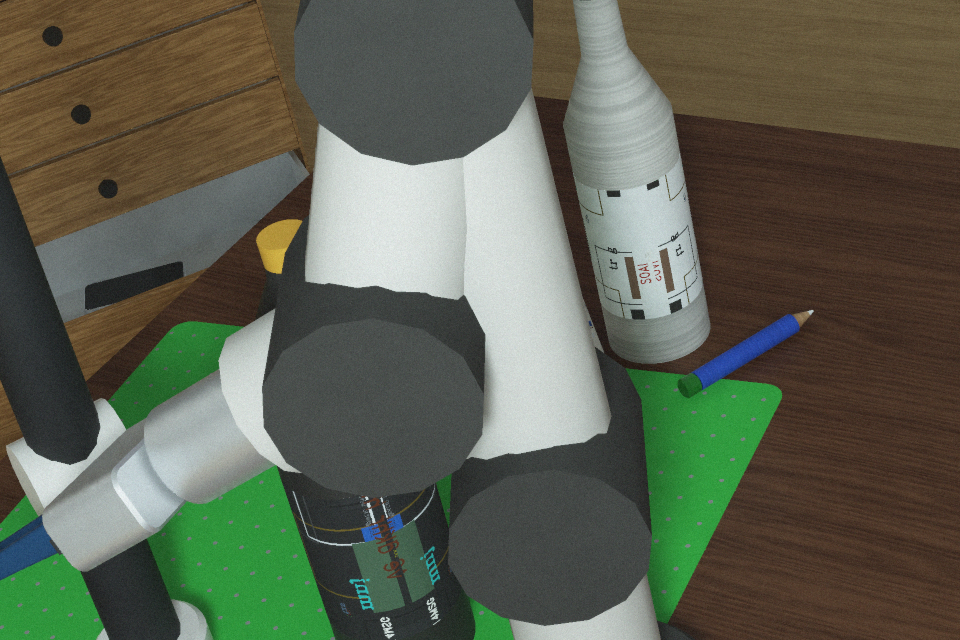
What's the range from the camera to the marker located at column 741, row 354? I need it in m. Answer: 1.47
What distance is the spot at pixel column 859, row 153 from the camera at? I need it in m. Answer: 1.68
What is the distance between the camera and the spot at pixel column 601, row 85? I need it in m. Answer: 1.39
